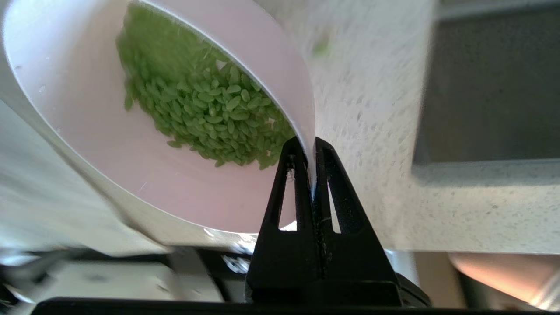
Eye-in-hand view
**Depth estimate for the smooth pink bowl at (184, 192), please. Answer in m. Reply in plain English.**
The picture puts the smooth pink bowl at (184, 192) at a depth of 0.182m.

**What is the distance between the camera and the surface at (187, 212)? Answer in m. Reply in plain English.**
The camera's distance to the surface at (187, 212) comes out to 0.178m.

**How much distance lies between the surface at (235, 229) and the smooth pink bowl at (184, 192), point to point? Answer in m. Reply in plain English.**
A straight line from the surface at (235, 229) to the smooth pink bowl at (184, 192) would be 0.043m long.

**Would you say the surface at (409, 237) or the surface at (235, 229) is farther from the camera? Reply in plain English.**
In this photo, of the surface at (409, 237) and the surface at (235, 229), the more distant one is the surface at (409, 237).

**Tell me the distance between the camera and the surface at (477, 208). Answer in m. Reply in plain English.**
The surface at (477, 208) has a depth from the camera of 0.197m.

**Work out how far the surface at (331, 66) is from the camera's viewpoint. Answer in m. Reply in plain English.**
The depth of the surface at (331, 66) is 0.162m.

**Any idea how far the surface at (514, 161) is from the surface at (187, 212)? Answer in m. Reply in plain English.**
The straight-line distance between the surface at (514, 161) and the surface at (187, 212) is 0.208m.

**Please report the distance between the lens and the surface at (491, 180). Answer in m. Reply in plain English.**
The surface at (491, 180) appears at a camera distance of 0.183m.

